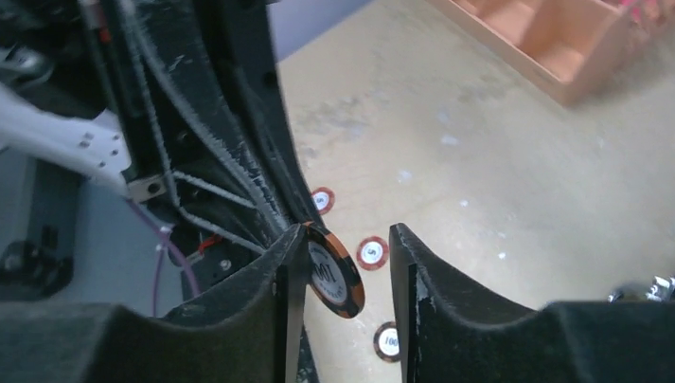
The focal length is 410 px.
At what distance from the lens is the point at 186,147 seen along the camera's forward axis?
0.182 metres

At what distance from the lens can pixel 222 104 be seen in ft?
0.524

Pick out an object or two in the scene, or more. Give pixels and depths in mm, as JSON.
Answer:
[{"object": "orange four-slot rack", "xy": [560, 28], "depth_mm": 462}, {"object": "orange-and-black chip", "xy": [335, 277], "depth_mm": 152}]

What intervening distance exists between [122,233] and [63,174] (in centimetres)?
21.6

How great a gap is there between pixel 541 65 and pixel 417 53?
19.1 cm

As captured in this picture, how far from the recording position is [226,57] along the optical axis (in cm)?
16.6

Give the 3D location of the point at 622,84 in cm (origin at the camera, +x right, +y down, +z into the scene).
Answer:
(30.7, -11.5, 42.6)

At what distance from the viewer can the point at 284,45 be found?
0.733 m

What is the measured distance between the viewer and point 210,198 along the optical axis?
193 millimetres

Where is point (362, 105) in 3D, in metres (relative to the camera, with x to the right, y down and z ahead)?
(0.036, -0.122, 0.585)

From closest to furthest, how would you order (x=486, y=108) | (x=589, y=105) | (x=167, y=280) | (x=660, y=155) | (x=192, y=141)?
(x=192, y=141)
(x=660, y=155)
(x=589, y=105)
(x=486, y=108)
(x=167, y=280)

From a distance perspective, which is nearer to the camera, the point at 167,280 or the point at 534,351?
the point at 534,351

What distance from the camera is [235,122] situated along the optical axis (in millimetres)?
162

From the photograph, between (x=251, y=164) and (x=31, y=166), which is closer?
(x=251, y=164)

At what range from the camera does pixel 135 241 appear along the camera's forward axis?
668 mm

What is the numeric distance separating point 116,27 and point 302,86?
0.523m

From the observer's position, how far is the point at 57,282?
0.680 m

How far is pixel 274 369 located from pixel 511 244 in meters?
0.373
